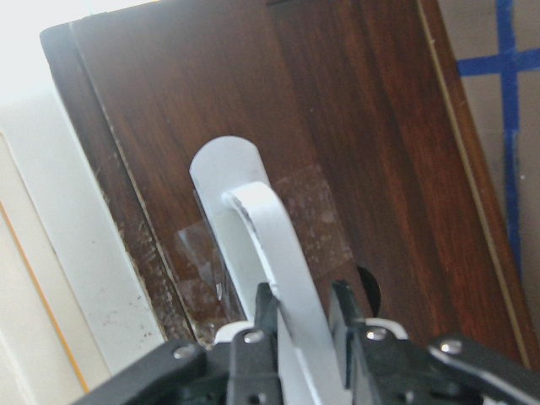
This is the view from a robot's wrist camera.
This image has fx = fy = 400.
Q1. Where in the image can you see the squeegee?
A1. Not found.

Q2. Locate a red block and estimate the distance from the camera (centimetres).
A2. No red block visible.

